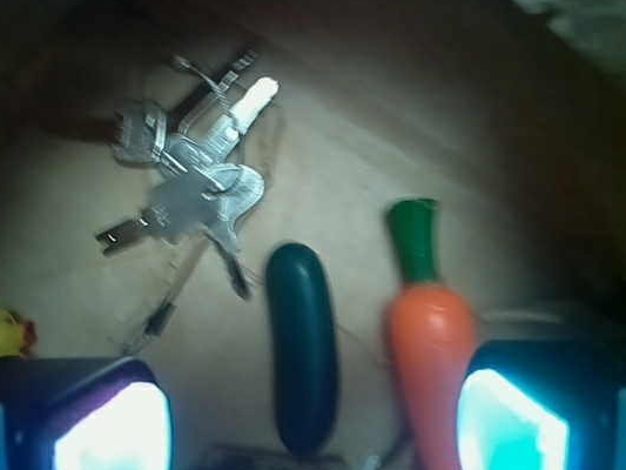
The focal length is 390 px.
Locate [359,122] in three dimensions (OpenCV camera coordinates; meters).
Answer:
(0.019, -0.046, 0.161)

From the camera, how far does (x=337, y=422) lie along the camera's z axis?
0.480 feet

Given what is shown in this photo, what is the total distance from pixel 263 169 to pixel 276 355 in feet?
0.24

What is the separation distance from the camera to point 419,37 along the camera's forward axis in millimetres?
165

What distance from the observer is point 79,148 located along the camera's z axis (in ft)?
0.49

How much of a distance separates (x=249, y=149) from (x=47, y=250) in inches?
3.50

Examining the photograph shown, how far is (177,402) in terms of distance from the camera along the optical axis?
14.1cm

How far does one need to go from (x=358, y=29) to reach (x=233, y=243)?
0.339 feet

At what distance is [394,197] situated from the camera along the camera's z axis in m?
0.16

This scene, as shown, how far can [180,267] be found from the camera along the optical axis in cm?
14.6

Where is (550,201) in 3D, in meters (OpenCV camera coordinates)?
(0.099, -0.014, 0.161)

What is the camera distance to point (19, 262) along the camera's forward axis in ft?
0.46

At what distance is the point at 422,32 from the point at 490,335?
0.425ft

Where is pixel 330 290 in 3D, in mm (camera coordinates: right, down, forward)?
(7, 22, 152)

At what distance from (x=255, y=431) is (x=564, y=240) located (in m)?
0.15

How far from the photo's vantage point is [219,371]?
0.14m

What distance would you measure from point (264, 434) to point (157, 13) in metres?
0.18

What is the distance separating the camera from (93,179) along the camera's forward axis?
0.15m
